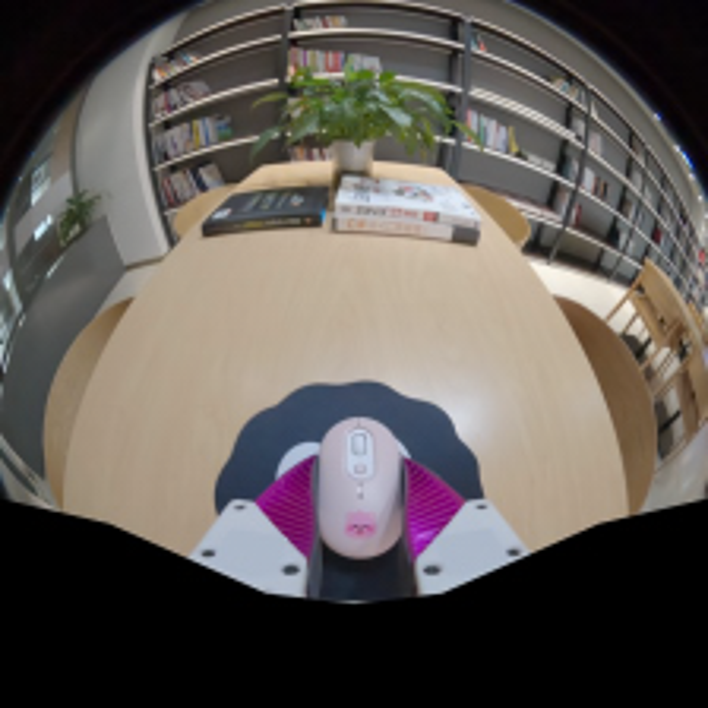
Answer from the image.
Measured in 3D, the distance from point x=431, y=453 to point x=181, y=323 is 32.9 cm.
The camera's distance to point x=431, y=292 is greater than its distance to point x=431, y=453 by 13.6 cm.
From where the picture was taken, point x=181, y=323 is about 30.9 cm away.
The z-distance from the camera to point x=235, y=497 is 18.7 cm.
From the look of it, point x=251, y=469 is 20.3 cm from the camera.
Point x=200, y=472 sits 19.8 cm from the camera.
Point x=229, y=150 has a depth from the camera of 154.1 cm.
